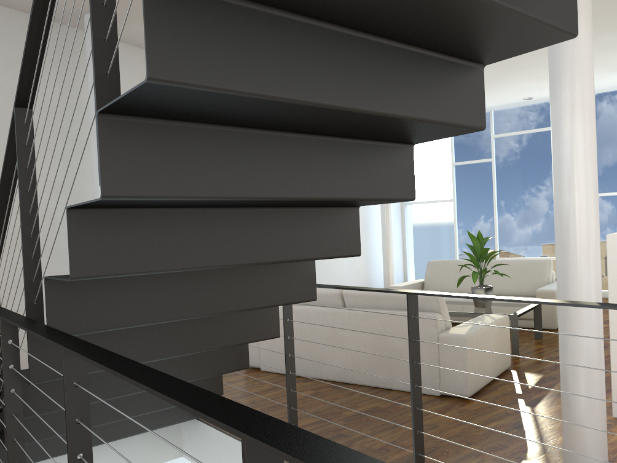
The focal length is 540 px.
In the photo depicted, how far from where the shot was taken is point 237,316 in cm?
208

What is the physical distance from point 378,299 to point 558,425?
3.75 ft

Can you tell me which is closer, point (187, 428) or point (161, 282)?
point (161, 282)

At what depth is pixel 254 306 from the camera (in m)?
1.83

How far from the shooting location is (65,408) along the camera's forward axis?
109 centimetres

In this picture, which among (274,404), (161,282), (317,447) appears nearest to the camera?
(317,447)

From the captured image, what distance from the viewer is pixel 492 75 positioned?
548 cm

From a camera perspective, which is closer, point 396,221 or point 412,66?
point 412,66

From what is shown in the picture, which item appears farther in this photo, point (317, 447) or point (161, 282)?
point (161, 282)

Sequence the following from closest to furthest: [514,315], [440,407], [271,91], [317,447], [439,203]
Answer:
[317,447] < [271,91] < [440,407] < [514,315] < [439,203]

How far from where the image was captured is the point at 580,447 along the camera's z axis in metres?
1.93

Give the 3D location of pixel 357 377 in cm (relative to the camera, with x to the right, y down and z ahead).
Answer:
(29, 87, 321)

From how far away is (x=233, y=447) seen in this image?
2520 millimetres

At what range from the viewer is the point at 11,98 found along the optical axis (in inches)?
135

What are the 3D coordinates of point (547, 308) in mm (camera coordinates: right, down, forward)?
(2029, 657, 4595)

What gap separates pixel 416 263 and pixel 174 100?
7.10 metres

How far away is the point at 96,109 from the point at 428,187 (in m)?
6.97

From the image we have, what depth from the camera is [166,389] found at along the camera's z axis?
0.73 m

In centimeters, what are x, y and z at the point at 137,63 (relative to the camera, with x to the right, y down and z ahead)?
(-131, -129, 421)

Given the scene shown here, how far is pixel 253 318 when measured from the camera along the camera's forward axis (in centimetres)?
212

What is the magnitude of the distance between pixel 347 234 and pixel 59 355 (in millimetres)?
975

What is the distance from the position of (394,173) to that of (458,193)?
20.2 ft

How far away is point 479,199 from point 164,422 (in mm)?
5680
